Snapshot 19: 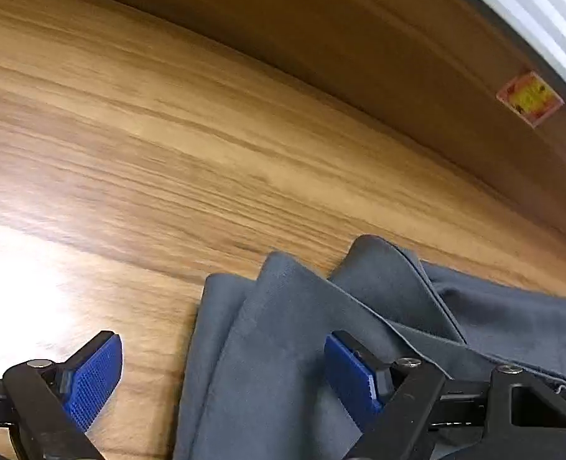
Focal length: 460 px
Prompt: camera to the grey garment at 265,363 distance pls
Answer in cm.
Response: It's 17.9 cm away.

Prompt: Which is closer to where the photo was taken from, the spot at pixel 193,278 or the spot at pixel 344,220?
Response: The closer one is the spot at pixel 193,278.

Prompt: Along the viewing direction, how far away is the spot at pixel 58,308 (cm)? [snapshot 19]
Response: It's roughly 16.7 cm from the lens.

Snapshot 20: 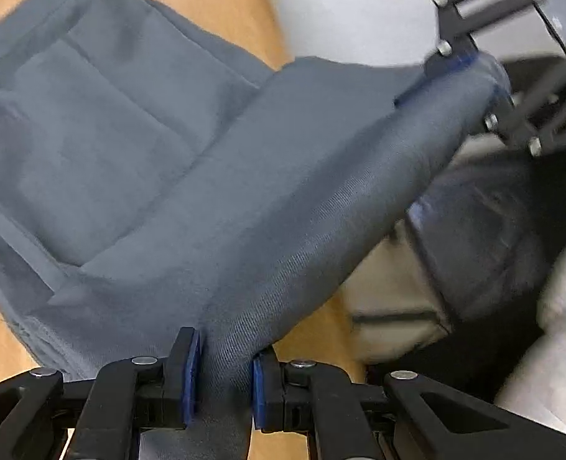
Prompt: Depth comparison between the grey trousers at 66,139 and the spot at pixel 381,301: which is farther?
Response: the spot at pixel 381,301

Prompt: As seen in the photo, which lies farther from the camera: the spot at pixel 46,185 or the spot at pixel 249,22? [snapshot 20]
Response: The spot at pixel 249,22.

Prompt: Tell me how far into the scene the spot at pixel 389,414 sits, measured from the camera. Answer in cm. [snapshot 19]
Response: Looks like 8.2 cm.

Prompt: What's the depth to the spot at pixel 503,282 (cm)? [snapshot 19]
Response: It's about 38.8 cm away.

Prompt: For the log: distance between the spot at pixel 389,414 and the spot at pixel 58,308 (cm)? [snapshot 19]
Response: approx 13.7 cm

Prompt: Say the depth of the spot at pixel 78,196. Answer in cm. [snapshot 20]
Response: I'd say 25.3 cm.

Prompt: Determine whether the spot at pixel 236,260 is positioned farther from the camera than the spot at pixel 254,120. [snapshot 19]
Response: No

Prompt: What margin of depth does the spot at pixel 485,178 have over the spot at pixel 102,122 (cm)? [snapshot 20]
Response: Just about 45.6 cm.

